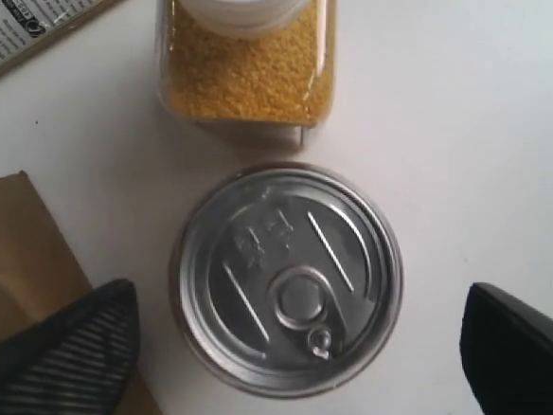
the can @ [286, 274] approach-axis distance ahead of gripper	3.1 centimetres
side offset from the fingertips to the can @ [286, 274]	0.4 centimetres to the left
vertical fingertip jog to the can @ [286, 274] in wrist frame	0.2 centimetres up
